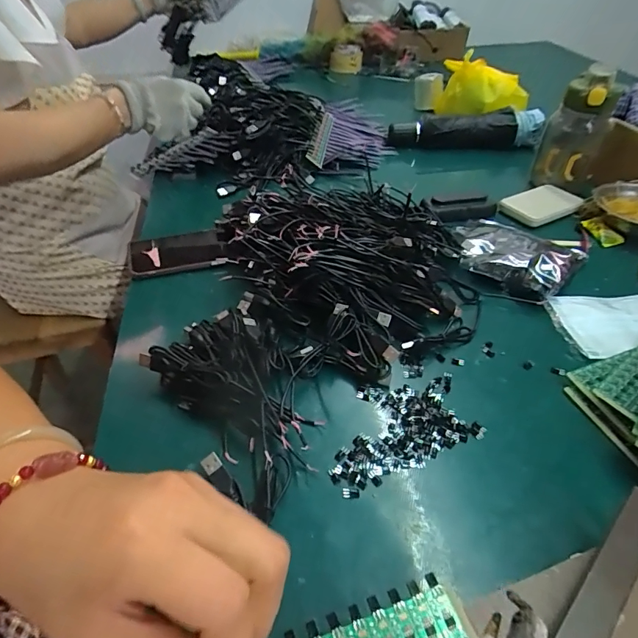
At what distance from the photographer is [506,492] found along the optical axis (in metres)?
0.321

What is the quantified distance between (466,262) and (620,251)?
0.212m

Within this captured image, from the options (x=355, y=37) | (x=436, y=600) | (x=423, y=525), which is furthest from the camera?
(x=355, y=37)

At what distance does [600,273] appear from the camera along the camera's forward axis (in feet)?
1.665

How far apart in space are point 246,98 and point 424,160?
33.9 centimetres

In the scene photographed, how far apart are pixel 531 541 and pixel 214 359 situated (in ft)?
0.921

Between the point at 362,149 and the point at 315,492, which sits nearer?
the point at 315,492

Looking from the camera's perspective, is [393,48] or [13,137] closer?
[13,137]

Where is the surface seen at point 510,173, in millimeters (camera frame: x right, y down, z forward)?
(341, -259, 752)

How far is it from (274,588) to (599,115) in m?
0.673

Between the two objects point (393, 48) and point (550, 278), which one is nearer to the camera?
point (550, 278)

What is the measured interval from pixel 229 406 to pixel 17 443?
150mm

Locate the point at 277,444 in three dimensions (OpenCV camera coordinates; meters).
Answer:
(-0.032, 0.096, 0.323)

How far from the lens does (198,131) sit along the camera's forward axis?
748 mm

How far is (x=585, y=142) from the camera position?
593 millimetres

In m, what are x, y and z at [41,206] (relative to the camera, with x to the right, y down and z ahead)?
(-0.442, -0.180, 0.673)

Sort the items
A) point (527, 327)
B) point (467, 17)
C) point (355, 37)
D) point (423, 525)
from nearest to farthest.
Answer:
1. point (423, 525)
2. point (527, 327)
3. point (355, 37)
4. point (467, 17)

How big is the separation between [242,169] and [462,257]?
15.03 inches

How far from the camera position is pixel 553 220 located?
0.587 m

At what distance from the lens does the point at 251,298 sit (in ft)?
1.451

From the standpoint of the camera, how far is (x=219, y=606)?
142 mm

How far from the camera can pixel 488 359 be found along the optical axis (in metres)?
0.417

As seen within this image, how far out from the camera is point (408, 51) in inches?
44.15
